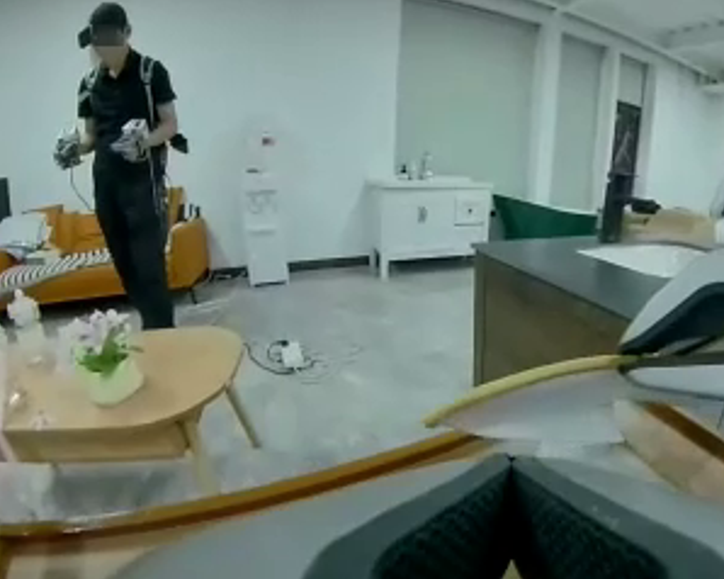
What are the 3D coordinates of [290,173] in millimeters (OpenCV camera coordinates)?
(-605, -919, 3056)

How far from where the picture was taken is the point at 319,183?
3.11m

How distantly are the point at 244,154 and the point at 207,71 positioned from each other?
0.74 m

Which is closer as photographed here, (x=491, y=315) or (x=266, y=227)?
(x=491, y=315)

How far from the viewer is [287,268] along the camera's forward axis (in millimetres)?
3062

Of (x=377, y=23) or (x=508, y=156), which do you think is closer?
(x=377, y=23)

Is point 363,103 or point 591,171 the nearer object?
point 363,103

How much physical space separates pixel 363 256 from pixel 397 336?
4.801 feet

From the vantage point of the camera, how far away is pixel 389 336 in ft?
6.63

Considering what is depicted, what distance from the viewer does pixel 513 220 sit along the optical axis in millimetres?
3103

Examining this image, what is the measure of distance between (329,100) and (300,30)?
61.8cm

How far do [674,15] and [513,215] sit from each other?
292.0 cm

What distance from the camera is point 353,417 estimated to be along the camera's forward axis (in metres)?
1.41

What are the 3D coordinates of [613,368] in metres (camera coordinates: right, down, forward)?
(0.149, 0.051, 0.185)

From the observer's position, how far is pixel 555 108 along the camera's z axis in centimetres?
317.6

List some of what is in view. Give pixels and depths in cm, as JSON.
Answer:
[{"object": "white cabinet", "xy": [428, 222], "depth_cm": 292.5}, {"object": "low table", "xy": [190, 373], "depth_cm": 92.0}]

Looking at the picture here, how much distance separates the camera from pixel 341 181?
3127 millimetres

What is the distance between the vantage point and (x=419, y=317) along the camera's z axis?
7.320 feet
